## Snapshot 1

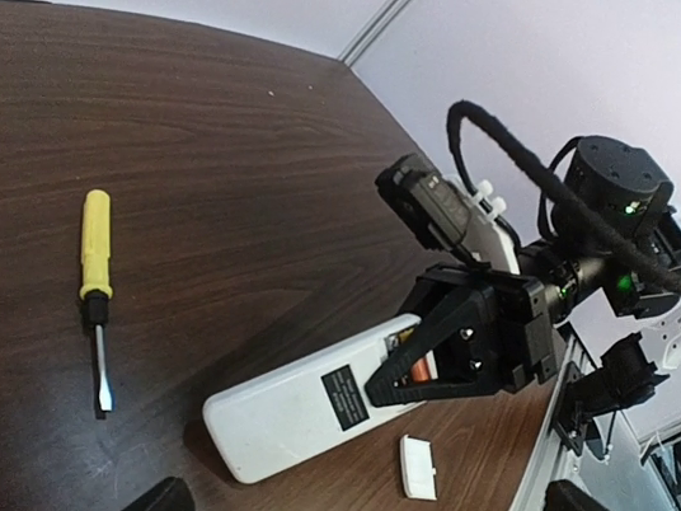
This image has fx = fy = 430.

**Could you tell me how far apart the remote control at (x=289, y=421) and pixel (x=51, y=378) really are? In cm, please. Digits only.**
12.9

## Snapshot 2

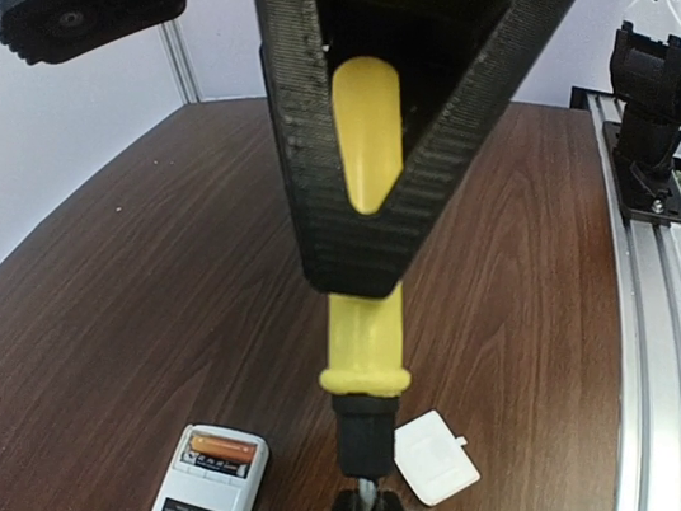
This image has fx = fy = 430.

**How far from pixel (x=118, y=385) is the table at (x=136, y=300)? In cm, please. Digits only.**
9.1

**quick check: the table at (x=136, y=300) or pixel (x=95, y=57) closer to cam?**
table at (x=136, y=300)

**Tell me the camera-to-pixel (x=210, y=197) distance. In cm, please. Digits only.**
46.0

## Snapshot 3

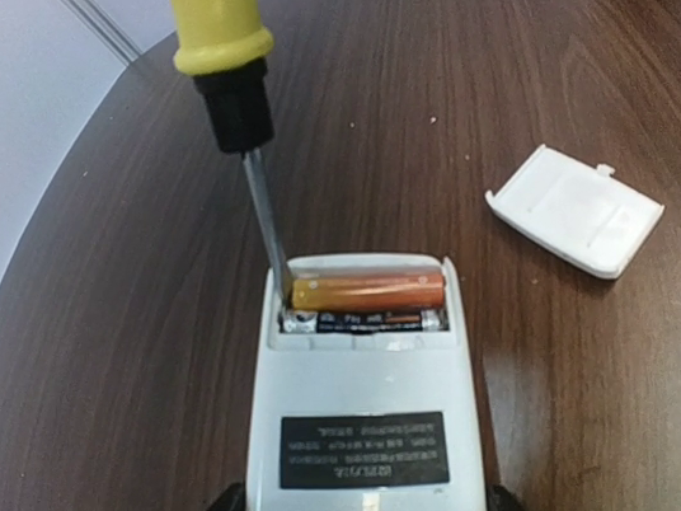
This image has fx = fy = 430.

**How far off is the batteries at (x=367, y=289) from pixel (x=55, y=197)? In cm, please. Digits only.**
49.7

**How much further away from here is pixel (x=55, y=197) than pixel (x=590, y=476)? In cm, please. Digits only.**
36.7

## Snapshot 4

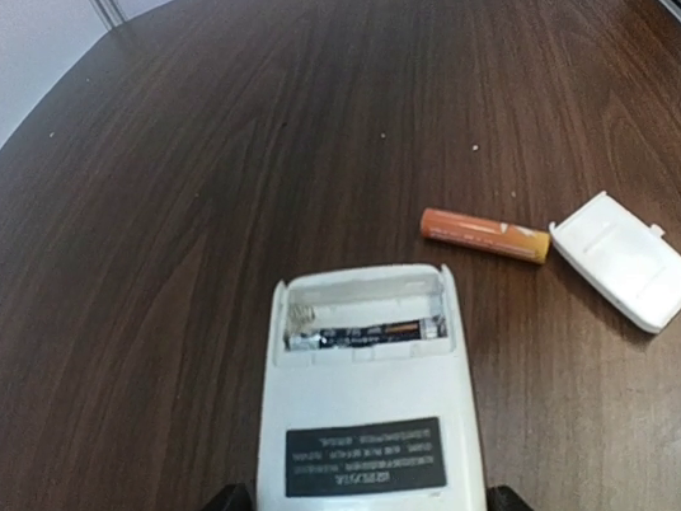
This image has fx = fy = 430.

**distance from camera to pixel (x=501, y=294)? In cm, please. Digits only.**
12.6

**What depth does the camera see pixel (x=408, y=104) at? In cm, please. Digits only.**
19.8

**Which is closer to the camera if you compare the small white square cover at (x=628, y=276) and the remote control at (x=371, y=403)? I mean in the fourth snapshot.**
remote control

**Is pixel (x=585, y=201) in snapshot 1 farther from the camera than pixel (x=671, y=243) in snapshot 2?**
no

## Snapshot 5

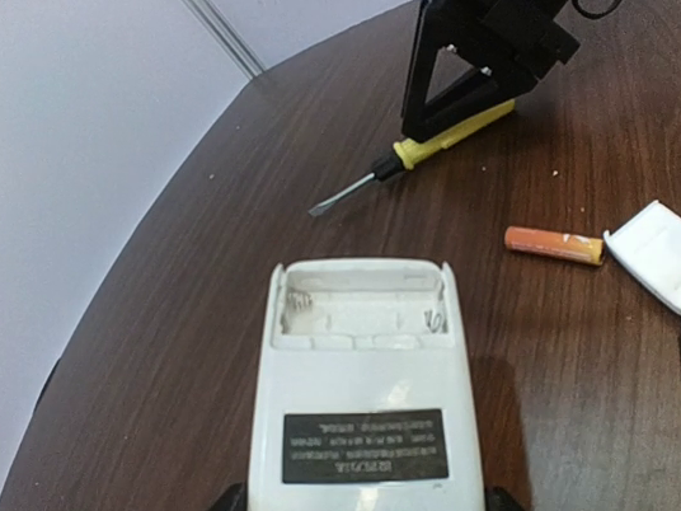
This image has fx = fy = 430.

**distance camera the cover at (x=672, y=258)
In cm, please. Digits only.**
12.5

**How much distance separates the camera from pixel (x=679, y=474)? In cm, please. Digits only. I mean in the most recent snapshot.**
8.6

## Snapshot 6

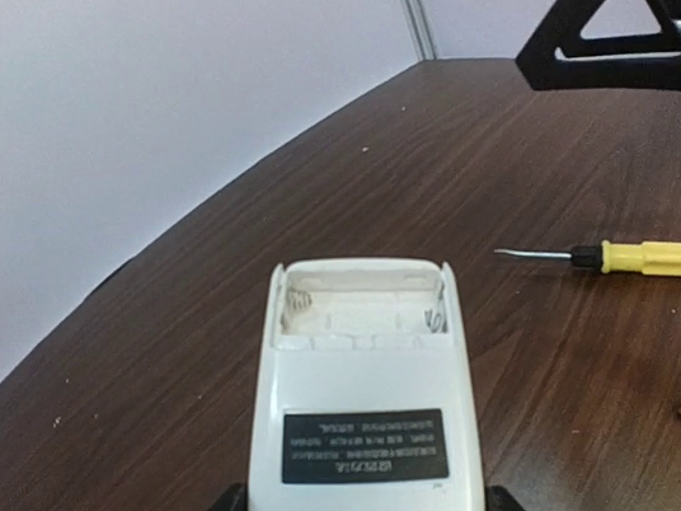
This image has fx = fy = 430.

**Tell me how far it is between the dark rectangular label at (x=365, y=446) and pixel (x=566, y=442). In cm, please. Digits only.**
12.4

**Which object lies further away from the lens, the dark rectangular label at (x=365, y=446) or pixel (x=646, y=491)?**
pixel (x=646, y=491)

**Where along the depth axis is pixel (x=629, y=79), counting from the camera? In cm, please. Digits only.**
11.2

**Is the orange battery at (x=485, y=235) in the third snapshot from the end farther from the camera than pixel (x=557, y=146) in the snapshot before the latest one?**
no

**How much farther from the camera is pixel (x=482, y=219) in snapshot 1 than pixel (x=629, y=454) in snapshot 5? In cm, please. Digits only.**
12.8

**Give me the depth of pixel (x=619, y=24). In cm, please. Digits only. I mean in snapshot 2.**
45.0

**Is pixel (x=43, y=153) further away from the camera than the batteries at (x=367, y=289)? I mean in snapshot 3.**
yes

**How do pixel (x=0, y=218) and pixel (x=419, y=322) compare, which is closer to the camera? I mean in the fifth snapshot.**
pixel (x=419, y=322)

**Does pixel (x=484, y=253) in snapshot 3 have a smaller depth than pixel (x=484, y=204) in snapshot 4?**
yes

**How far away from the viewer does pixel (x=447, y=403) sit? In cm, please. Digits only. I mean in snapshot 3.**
9.2

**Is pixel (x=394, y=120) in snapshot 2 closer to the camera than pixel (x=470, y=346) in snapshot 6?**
yes

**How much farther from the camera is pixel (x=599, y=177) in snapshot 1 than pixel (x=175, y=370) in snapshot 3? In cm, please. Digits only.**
3.6

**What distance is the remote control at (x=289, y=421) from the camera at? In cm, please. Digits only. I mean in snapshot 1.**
20.5

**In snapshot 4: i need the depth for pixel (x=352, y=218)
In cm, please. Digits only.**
16.3

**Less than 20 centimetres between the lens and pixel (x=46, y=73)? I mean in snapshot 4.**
no

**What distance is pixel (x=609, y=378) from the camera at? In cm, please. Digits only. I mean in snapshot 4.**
10.0

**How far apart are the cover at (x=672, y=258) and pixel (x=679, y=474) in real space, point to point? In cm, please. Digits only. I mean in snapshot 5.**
7.9

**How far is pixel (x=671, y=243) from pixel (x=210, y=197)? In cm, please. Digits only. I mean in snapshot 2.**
46.1

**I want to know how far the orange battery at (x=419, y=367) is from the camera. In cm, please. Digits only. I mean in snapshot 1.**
23.7

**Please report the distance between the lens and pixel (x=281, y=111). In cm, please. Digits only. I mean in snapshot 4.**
22.6

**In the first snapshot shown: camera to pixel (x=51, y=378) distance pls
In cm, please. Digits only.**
18.1

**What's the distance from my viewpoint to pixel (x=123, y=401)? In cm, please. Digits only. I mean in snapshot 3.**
17.9

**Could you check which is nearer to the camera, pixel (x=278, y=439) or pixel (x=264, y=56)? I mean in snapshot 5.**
pixel (x=278, y=439)

